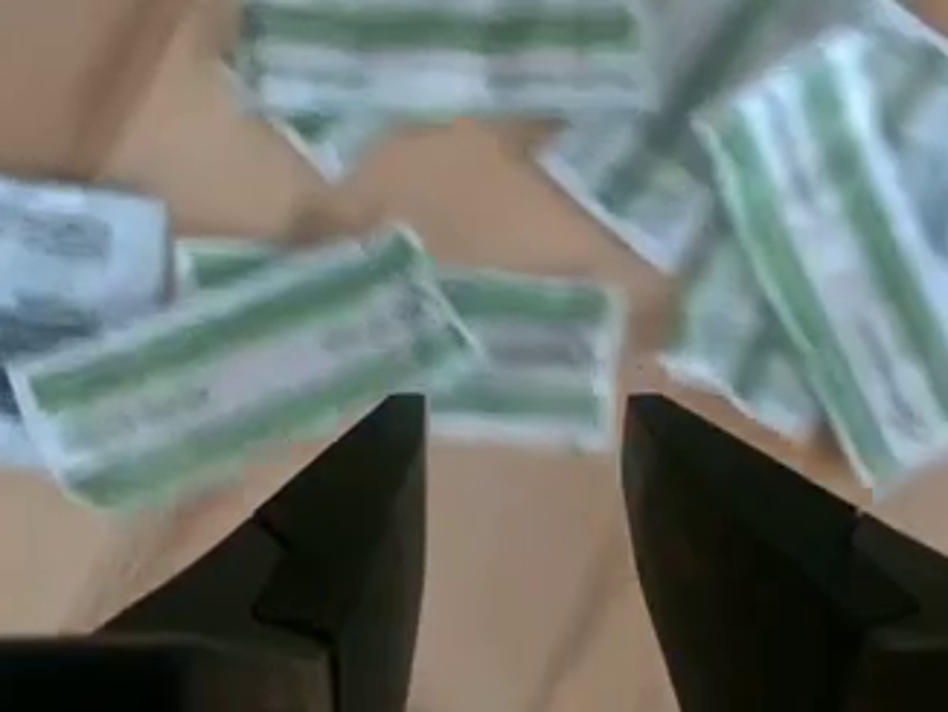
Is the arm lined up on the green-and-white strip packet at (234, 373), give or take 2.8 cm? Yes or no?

no

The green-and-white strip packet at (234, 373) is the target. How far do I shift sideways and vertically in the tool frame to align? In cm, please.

left by 5.2 cm and down by 2.7 cm

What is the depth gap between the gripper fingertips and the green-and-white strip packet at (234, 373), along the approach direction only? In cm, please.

approximately 6.9 cm

